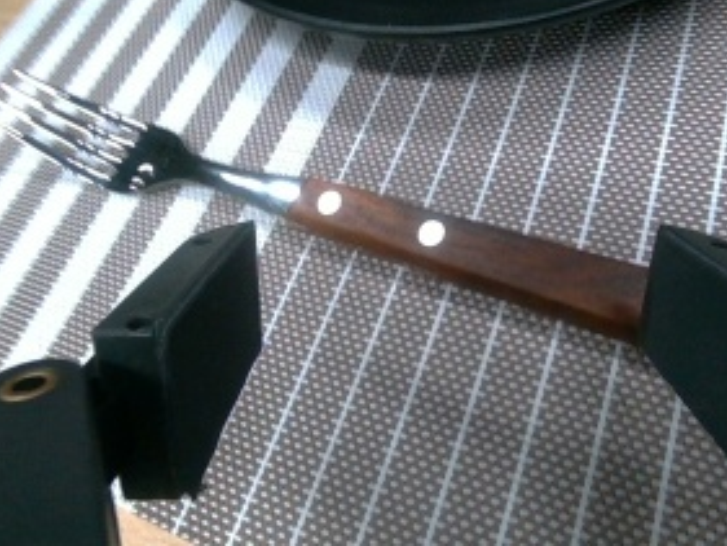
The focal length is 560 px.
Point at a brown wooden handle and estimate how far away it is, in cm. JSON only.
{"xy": [580, 285], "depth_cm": 11.4}
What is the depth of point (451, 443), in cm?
11.5
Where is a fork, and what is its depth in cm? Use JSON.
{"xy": [130, 156], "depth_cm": 16.7}
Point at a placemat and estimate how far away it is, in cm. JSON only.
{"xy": [720, 112], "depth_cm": 13.5}
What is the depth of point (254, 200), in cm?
15.1
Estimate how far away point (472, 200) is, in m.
0.139
